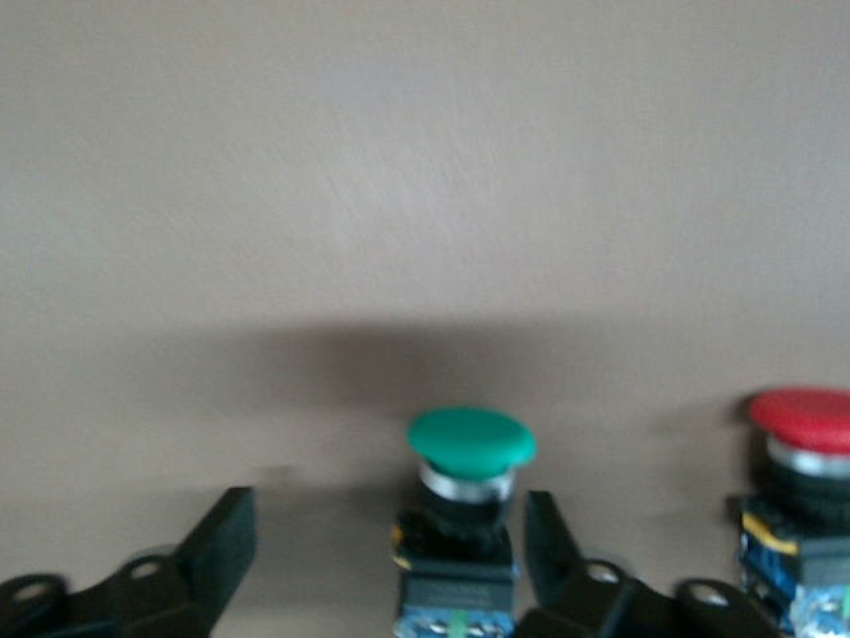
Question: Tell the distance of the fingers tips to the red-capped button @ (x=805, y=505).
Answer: Approximately 5 inches.

